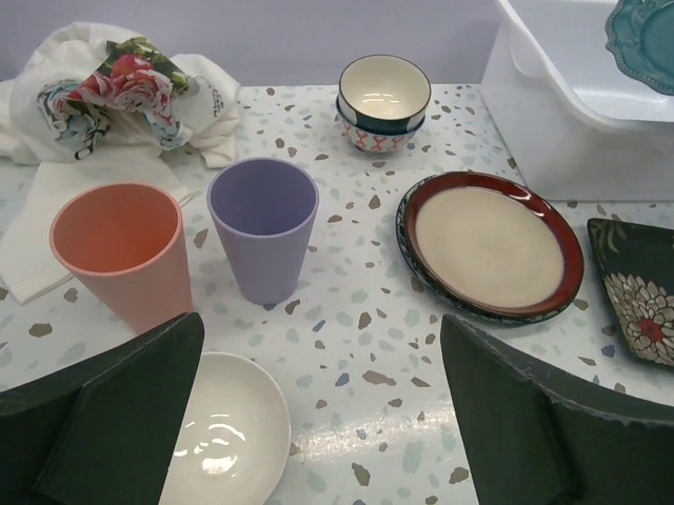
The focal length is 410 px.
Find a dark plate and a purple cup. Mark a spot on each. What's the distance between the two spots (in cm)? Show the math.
Dark plate: pixel (537, 312), depth ≈ 39.9 cm
Purple cup: pixel (263, 199), depth ≈ 36.8 cm
Offset across the image ≈ 28.2 cm
Depth offset = 39.9 - 36.8 = 3.1 cm
Total distance = √(offset across the image² + depth offset²) = √(28.2² + 3.1²) = 28.4 cm
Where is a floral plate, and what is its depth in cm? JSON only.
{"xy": [633, 253], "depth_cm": 49.4}
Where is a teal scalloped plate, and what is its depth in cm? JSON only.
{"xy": [639, 25], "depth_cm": 40.7}
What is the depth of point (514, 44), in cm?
53.1
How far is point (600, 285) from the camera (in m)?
0.473
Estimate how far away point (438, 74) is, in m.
0.711
